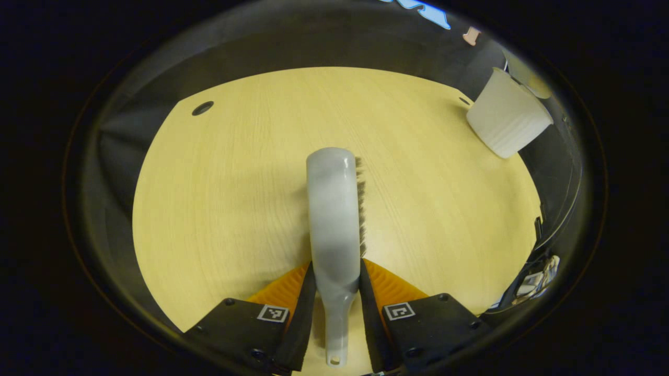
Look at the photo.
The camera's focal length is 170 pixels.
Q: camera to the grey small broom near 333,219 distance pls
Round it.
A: 4 inches
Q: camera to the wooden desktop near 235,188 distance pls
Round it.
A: 7 inches
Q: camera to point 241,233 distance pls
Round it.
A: 6 inches
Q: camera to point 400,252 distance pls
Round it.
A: 6 inches
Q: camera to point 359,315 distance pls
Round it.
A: 5 inches
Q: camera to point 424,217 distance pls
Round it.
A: 7 inches
